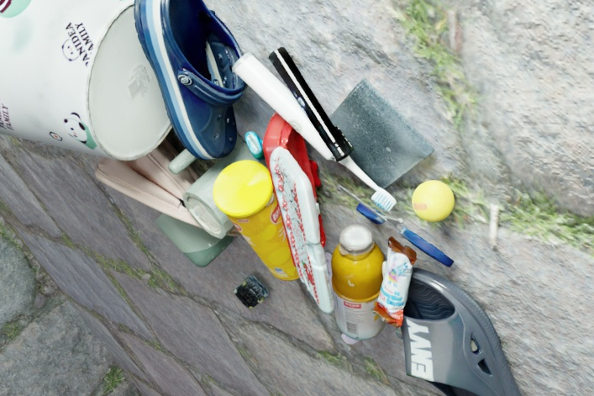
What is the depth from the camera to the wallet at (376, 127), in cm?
77.4
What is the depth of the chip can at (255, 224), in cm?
96.2
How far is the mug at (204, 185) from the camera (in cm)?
99.7
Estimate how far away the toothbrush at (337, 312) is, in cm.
109.4
